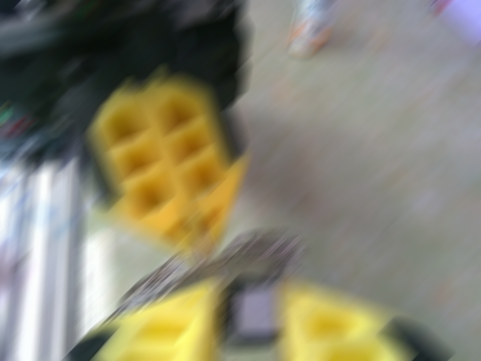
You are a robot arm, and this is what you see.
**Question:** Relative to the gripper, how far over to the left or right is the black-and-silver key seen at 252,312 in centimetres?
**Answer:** right 0.1

